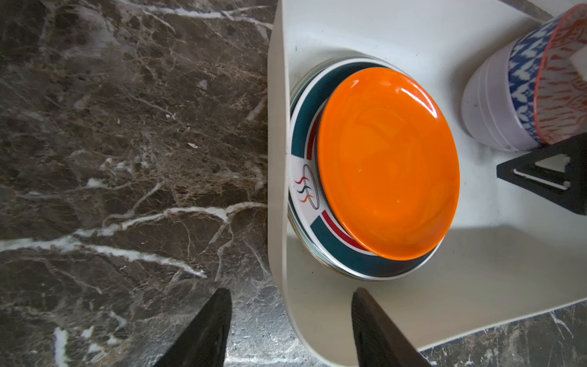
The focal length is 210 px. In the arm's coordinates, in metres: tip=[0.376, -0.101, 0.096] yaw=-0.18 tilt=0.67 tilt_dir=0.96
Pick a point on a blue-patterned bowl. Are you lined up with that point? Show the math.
Blue-patterned bowl: pixel (523, 79)
Where the gripper would land if lowered straight down: (257, 261)
Offset right in the picture ≈ 0.235 m
Offset up in the picture ≈ 0.153 m
Picture right, in the arm's axes = (cos(yaw), sin(yaw)) = (cos(-0.18), sin(-0.18)) = (0.984, -0.179)
Picture up, in the arm's axes = (-sin(yaw), cos(yaw)) = (0.179, 0.984)
Move = offset right × picture right + offset up × picture up = 0.235 × (0.984, -0.179) + 0.153 × (0.179, 0.984) = (0.259, 0.108) m
Goal = tip + move = (0.376, -0.101) + (0.259, 0.108) = (0.635, 0.007) m
Length of the move = √(0.259² + 0.108²) = 0.281 m
Lined up (within 0.02 m)? 0.281 ≥ 0.02, so no
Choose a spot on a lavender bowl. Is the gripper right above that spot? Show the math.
Lavender bowl: pixel (486, 105)
Where the gripper would land if lowered straight down: (257, 261)
Offset right in the picture ≈ 0.241 m
Offset up in the picture ≈ 0.146 m
Picture right, in the arm's axes = (cos(yaw), sin(yaw)) = (cos(-0.18), sin(-0.18)) = (0.984, -0.179)
Picture up, in the arm's axes = (-sin(yaw), cos(yaw)) = (0.179, 0.984)
Move = offset right × picture right + offset up × picture up = 0.241 × (0.984, -0.179) + 0.146 × (0.179, 0.984) = (0.263, 0.101) m
Goal = tip + move = (0.376, -0.101) + (0.263, 0.101) = (0.639, 0.000) m
Length of the move = √(0.263² + 0.101²) = 0.282 m
Lined up (within 0.02 m)? 0.282 ≥ 0.02, so no
